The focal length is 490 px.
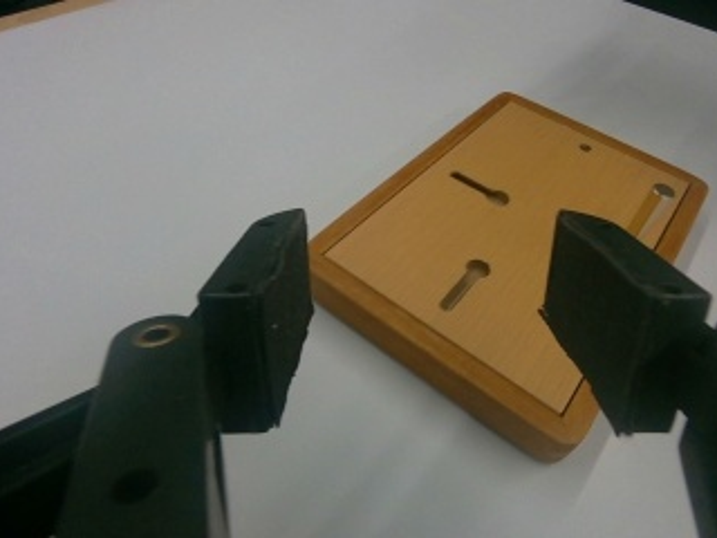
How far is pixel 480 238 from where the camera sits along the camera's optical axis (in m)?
0.20

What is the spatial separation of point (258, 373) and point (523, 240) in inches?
5.95

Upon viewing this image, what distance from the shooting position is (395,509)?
15.3cm

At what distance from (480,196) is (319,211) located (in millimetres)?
78

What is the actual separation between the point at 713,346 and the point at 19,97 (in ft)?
1.15

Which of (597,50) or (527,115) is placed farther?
(597,50)

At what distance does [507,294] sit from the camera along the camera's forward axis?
18.3cm

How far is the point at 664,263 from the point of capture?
7.9cm

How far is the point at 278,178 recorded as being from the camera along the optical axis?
255 mm

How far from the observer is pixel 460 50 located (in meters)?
0.36

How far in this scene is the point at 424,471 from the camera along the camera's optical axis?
0.526 ft

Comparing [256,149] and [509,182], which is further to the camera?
[256,149]

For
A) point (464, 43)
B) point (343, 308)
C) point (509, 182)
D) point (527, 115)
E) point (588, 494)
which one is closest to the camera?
point (588, 494)

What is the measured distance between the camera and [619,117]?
310 millimetres

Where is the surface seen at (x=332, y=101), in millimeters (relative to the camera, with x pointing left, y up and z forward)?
(15, 104, 305)

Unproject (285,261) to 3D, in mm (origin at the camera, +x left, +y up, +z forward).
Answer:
(13, 1, 90)

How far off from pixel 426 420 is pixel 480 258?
67mm
